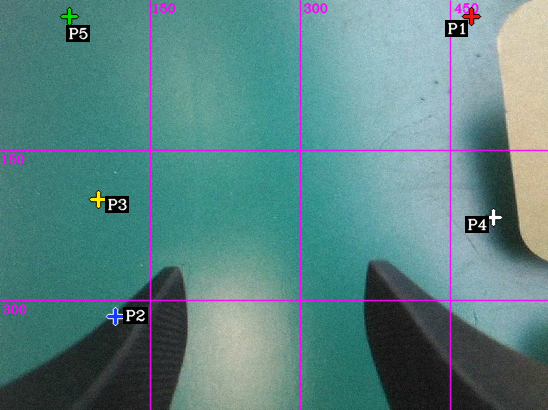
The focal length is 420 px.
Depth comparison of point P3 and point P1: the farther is point P3.
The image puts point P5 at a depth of 15.4 inches.
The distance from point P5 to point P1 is 13.3 inches.
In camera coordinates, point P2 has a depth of 3.6 inches.
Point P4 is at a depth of 10.0 inches.
